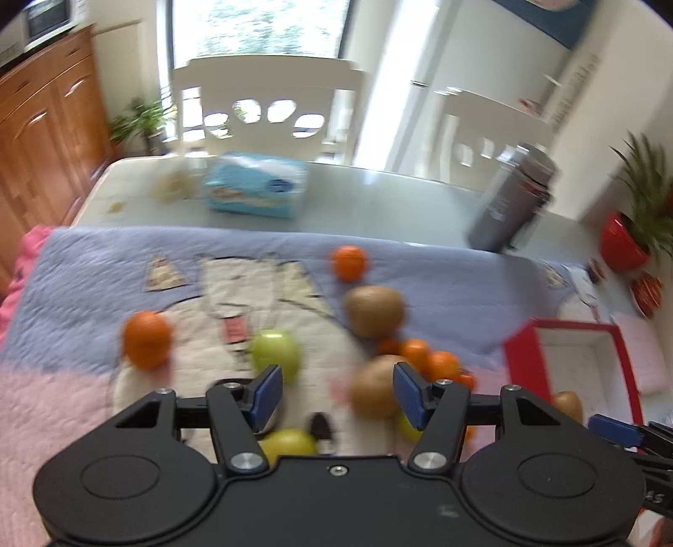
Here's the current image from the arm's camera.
1. Is the point at (258, 280) located more distant from the camera compared to the point at (169, 429)? Answer yes or no.
Yes.
2. The point at (281, 272) and the point at (458, 128): which one is nearer to the camera?
point at (281, 272)
3. camera to the point at (201, 52) distance pls
(in cm) Leave out the unit.
122.2
4. From where this photo was taken, how far away is the point at (560, 386), in cm? Leave out the unit.
34.5
5. Guess how far the point at (438, 300) is from the lens. (in cm) Leave out the unit.
38.1
